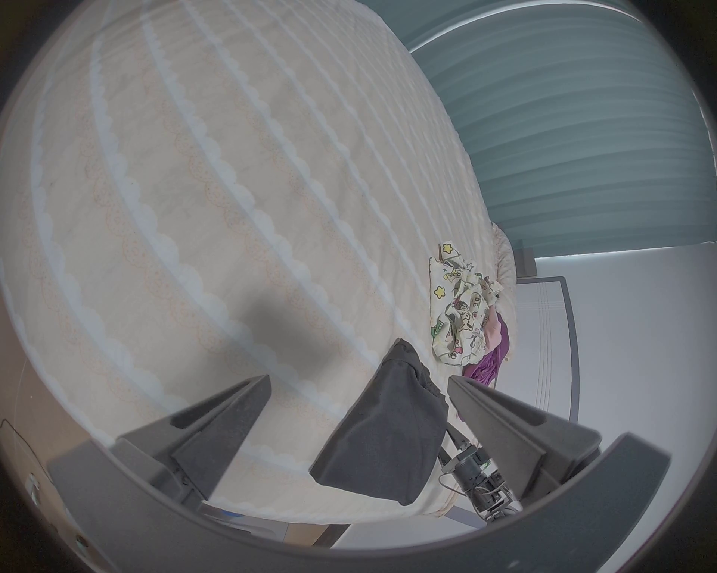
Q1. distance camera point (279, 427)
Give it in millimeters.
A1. About 147 mm.

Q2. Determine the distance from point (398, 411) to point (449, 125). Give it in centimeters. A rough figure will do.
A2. About 108 cm.

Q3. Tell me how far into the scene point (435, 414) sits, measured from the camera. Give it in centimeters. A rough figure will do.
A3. About 29 cm.

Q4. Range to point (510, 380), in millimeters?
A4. About 753 mm.

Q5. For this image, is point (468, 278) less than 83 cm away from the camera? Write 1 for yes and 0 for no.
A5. 1

